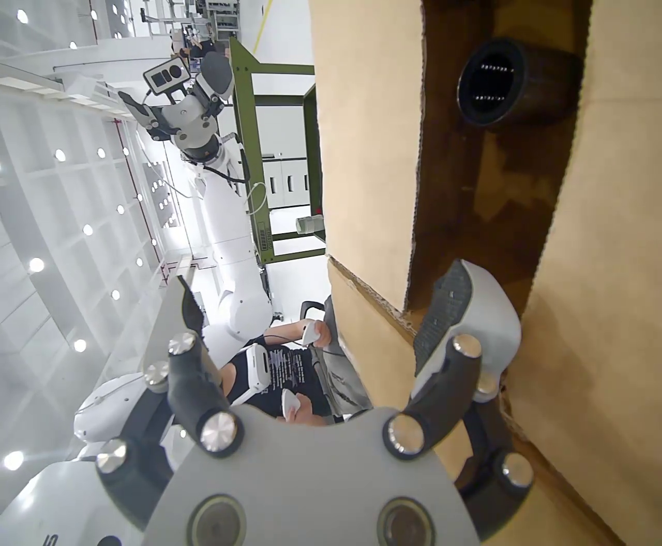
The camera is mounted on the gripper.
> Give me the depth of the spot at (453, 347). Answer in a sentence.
Relative to the camera, the spot at (453, 347) sits at a depth of 6.9 cm.
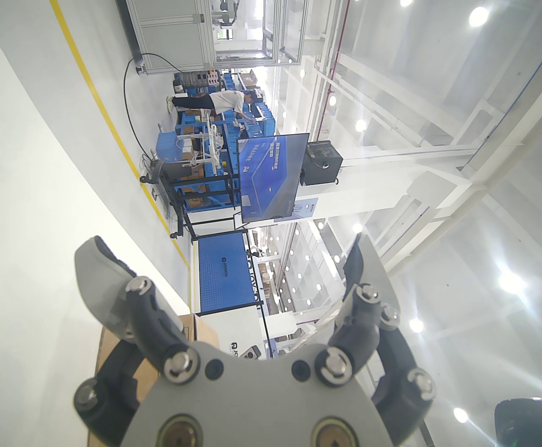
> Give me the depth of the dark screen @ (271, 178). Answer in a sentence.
Relative to the camera, the dark screen @ (271, 178) sits at a depth of 257.3 cm.
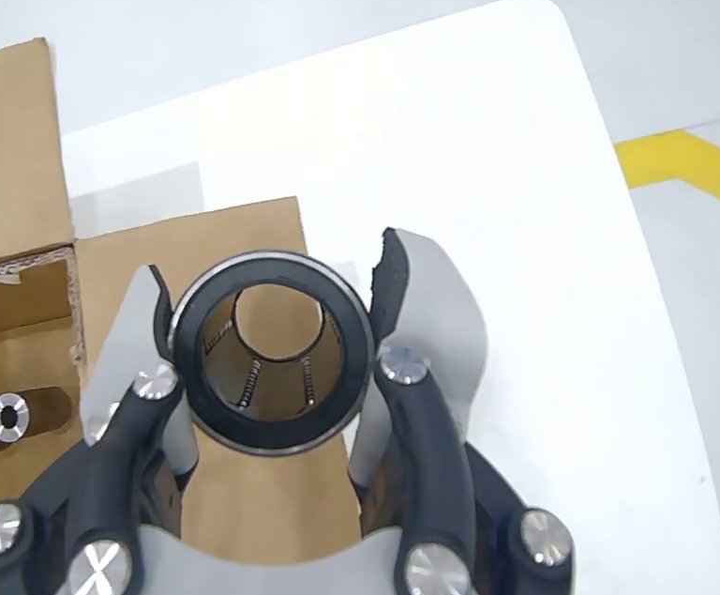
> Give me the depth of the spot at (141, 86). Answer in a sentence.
Relative to the camera, the spot at (141, 86) sits at a depth of 110.2 cm.
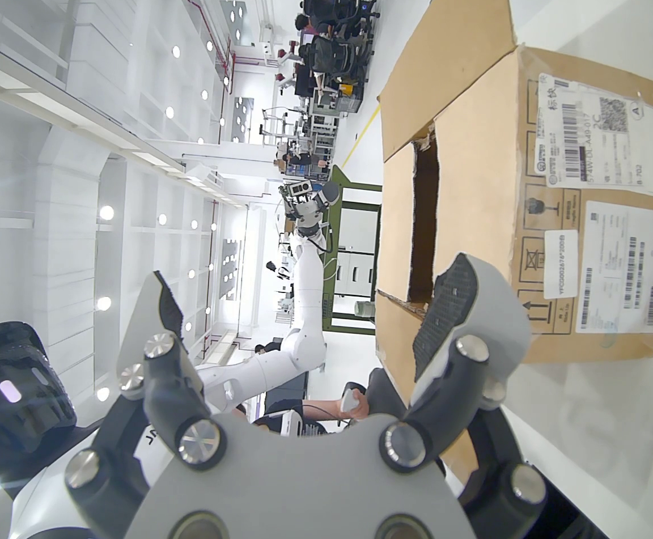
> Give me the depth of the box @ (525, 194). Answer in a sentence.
Relative to the camera, the box @ (525, 194) sits at a depth of 18.5 cm.
